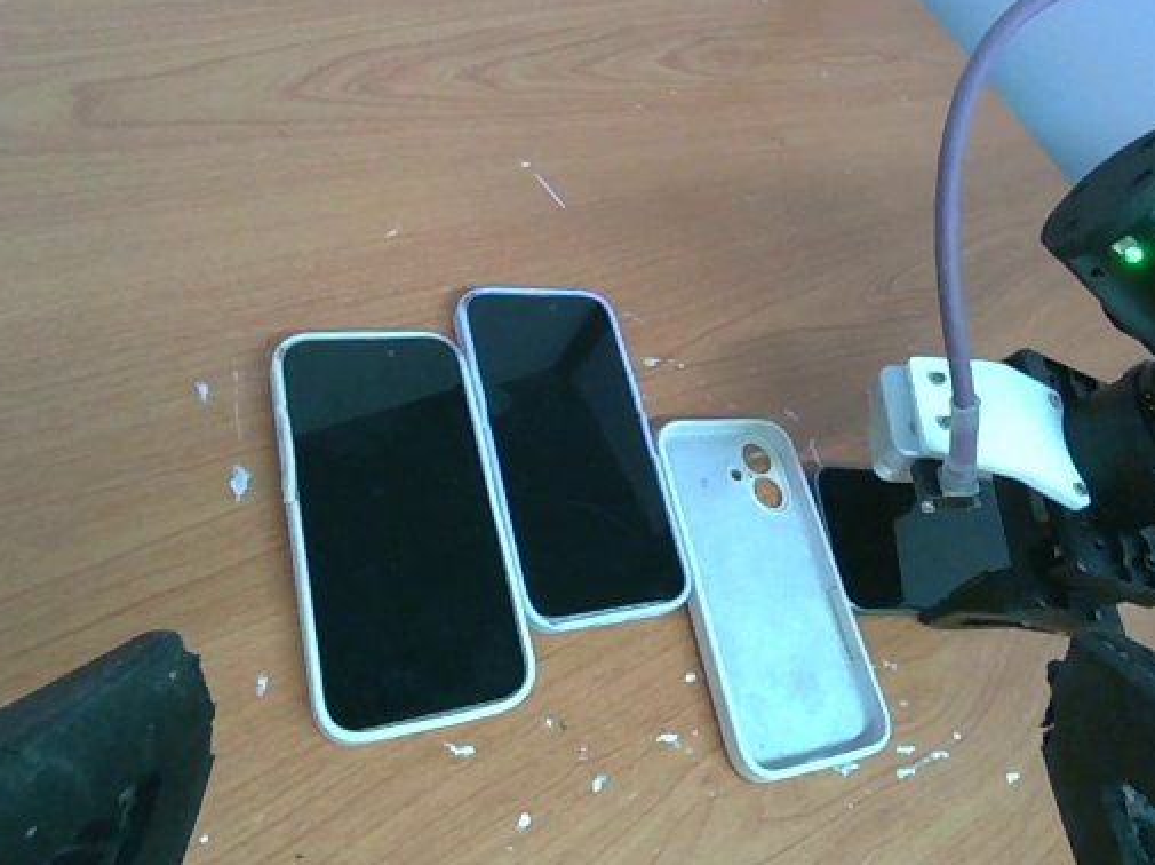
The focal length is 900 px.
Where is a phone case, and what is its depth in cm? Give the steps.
Location: (792, 678)
Edge pixels: (720, 420), (817, 769)
Size in the image = sqrt((817 - 720)^2 + (769 - 420)^2) = 362 px
Actual size ≈ 15.4 cm
Distance = focal length * actual size / size in the image = 900 * 15.4 / 362 = 38.3 cm
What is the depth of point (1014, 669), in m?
0.428
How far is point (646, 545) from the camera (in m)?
0.362
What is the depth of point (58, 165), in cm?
34.8
